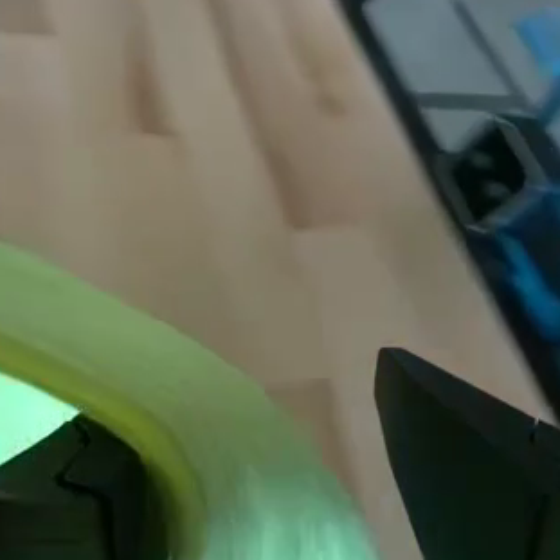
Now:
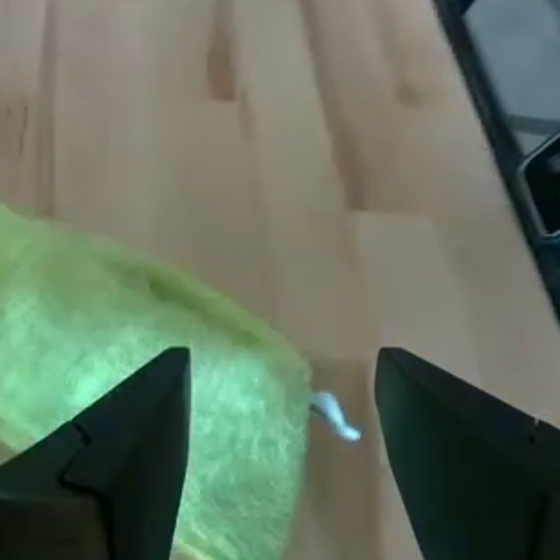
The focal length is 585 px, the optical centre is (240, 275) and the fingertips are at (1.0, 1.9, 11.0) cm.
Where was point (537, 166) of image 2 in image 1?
[461, 164]
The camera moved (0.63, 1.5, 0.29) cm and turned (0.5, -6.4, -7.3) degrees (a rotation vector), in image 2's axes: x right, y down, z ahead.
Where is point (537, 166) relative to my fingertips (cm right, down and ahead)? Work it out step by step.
Same point in image 1: (461, 164)
Lens distortion: small
Without the rotation = (461, 164) rotated by (-0.5, 6.4, 7.3) degrees = (552, 198)
Disparity in y = 198 - 166 = 32 px
Pixels from centre = 198 - 275 = -77 px
Depth = (focal length * move down - pixels from centre * move ahead) / disparity = (585 * 1.5 - (-77) * 0.29) / 32 = (877.5 - (-22.33)) / 32 = 899.83 / 32 = 28.1 cm
Right of the camera = (x - centre x) * depth / focal length = (537 - 240) * 28.1 / 585 = 14.3 cm
Down from the camera = (y - centre y) * depth / focal length = (166 - 275) * 28.1 / 585 = -5.2 cm
From the fingertips = (right, down, depth) - fingertips = (14.3, -5.2, 28.1) - (1.0, 1.9, 11.0) = (13.3, -7.1, 17.1) cm
Is that point where the fingertips would close? no
